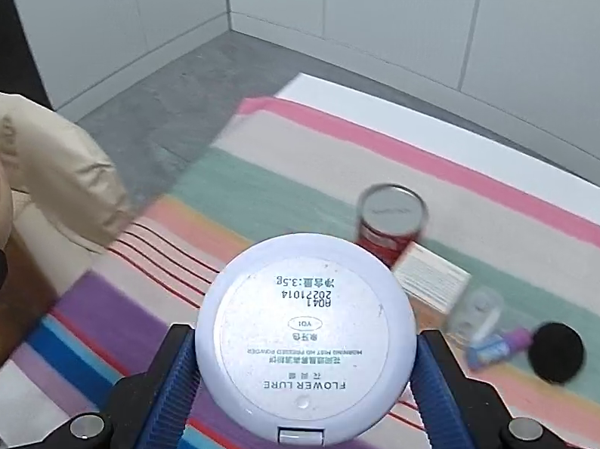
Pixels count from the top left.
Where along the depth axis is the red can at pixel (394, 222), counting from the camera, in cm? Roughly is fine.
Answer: around 36 cm
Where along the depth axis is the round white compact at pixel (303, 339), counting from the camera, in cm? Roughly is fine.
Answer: around 11 cm
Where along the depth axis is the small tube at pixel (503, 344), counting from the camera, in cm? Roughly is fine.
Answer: around 33 cm
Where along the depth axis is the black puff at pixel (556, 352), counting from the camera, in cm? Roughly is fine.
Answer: around 33 cm
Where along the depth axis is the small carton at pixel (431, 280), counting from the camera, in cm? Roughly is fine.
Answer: around 33 cm
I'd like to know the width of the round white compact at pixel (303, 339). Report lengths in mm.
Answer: around 55 mm
